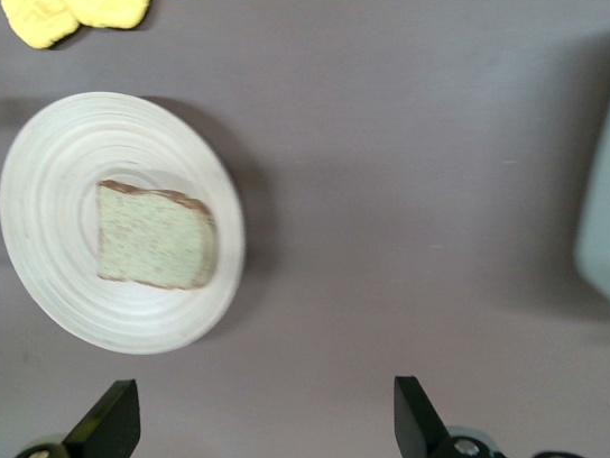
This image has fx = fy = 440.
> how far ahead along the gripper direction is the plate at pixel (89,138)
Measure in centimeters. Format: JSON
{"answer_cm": 32.6}
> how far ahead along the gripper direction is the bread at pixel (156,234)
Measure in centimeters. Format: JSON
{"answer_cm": 32.6}
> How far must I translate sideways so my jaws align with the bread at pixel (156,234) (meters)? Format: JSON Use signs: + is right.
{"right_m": -0.141}
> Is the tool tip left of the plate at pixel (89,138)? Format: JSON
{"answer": false}
